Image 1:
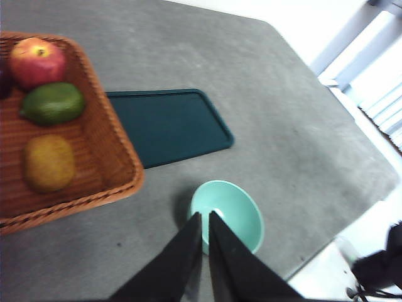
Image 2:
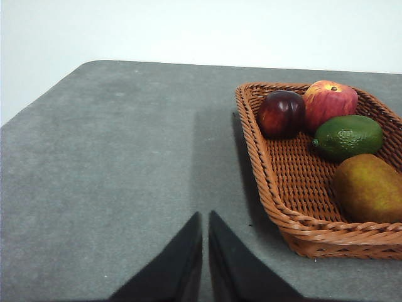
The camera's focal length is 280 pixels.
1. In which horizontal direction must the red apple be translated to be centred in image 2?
left
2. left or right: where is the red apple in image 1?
left
